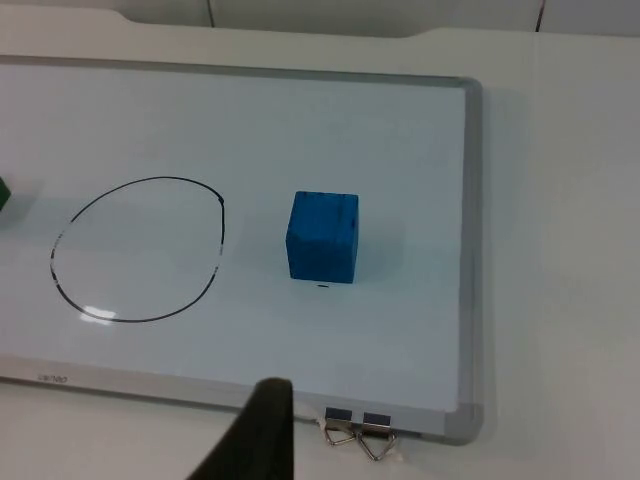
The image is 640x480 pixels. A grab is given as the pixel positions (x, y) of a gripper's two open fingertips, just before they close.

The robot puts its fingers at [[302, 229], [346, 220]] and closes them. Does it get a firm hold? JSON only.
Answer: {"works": false, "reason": "too_narrow"}

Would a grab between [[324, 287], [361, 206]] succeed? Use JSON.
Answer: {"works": true}

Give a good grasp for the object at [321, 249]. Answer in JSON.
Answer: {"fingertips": [[279, 240], [371, 244]]}

